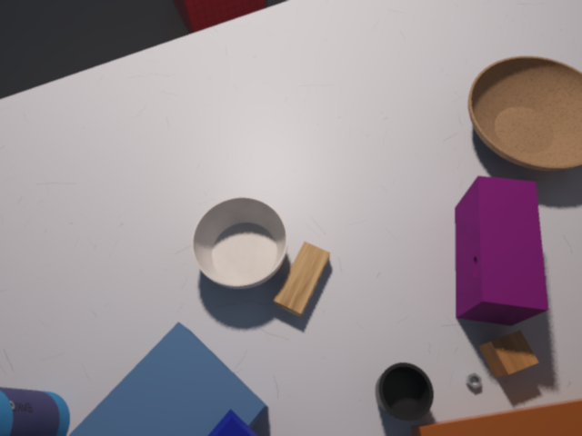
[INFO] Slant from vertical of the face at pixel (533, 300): 90°
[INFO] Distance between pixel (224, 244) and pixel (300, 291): 8 centimeters
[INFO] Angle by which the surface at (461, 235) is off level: 90°
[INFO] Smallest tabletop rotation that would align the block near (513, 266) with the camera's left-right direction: 81°
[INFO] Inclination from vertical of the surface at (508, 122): 90°
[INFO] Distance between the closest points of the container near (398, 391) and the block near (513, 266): 6 centimeters
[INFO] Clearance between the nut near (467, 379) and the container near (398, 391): 3 centimeters
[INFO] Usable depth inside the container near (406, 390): 2 centimeters
